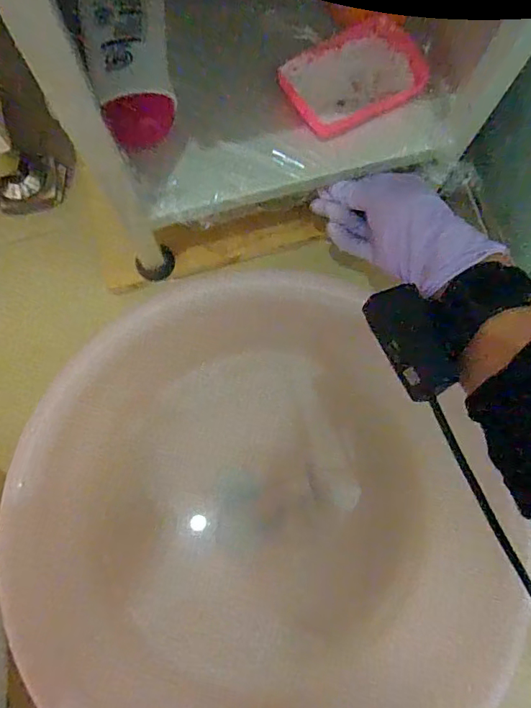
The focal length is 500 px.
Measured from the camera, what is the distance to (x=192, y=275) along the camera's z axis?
51.1cm

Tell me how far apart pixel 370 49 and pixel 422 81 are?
0.168 ft

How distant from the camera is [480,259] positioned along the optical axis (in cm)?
30.6

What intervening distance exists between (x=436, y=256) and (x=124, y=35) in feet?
0.953

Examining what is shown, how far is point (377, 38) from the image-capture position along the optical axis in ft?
1.358

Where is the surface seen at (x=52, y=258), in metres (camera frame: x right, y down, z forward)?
(-0.229, -0.102, 0.534)

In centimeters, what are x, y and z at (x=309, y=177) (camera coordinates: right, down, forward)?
(3.6, -14.4, 40.7)

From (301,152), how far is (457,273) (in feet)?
0.579

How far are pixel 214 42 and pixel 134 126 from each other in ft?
0.324

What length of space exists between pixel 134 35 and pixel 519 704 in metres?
0.677

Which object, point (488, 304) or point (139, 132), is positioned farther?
point (139, 132)

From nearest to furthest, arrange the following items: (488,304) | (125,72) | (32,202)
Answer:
1. (488,304)
2. (125,72)
3. (32,202)

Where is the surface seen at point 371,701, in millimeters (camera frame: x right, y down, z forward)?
(83, 273, 391)

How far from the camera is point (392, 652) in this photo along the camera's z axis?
1.338 feet

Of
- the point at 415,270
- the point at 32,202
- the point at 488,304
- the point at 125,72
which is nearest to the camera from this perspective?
the point at 488,304

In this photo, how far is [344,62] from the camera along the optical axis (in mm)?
412

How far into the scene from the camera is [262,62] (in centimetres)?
40.7

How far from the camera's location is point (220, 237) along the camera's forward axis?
1.647 feet

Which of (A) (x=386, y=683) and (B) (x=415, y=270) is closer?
(B) (x=415, y=270)

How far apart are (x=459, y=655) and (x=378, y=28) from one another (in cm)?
50.2

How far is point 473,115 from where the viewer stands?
41.5 centimetres

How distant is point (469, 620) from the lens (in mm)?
388

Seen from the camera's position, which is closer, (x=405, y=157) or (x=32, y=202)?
(x=405, y=157)
